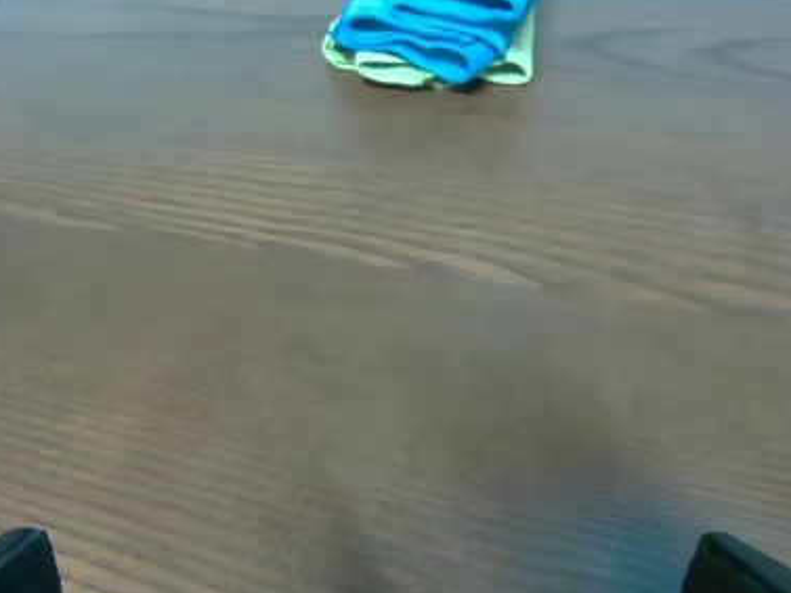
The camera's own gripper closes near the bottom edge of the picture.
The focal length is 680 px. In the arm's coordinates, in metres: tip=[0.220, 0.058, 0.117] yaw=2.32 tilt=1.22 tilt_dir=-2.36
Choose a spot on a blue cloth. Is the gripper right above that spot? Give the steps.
Blue cloth: at (435, 11)
Where the gripper would land: below the image
Offset right in the image ≈ 0.036 m
Offset up in the image ≈ 0.386 m
Image right, in the arm's axes = (cos(yaw), sin(yaw)) = (cos(2.32), sin(2.32)) = (-0.681, 0.732)
Image up, in the arm's axes = (-sin(yaw), cos(yaw)) = (-0.732, -0.681)
Move = offset right × image right + offset up × image up = 0.036 × (-0.681, 0.732) + 0.386 × (-0.732, -0.681) = (-0.307, -0.237) m
Goal = tip + move = (0.220, 0.058) + (-0.307, -0.237) = (-0.087, -0.179) m
Distance to move = √((-0.307)² + (-0.237)²) = 0.388 m
Lined up (within 0.02 m)? 0.388 ≥ 0.02, so no
